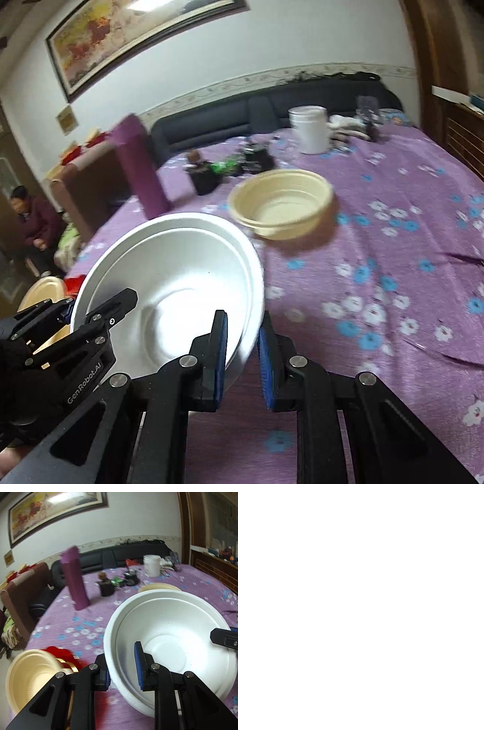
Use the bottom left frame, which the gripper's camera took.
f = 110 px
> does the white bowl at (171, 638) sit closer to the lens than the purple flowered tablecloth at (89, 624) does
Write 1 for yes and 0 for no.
1
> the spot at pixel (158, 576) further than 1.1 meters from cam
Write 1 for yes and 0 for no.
0
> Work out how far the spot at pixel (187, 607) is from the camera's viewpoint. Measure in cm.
The spot at pixel (187, 607) sits about 14.1 centimeters away.
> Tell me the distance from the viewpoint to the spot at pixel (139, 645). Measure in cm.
11.2 centimeters from the camera.
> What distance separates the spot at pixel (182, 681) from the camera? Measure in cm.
5.9 centimeters.
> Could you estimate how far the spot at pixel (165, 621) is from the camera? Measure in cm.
Roughly 15.5 centimeters from the viewpoint.
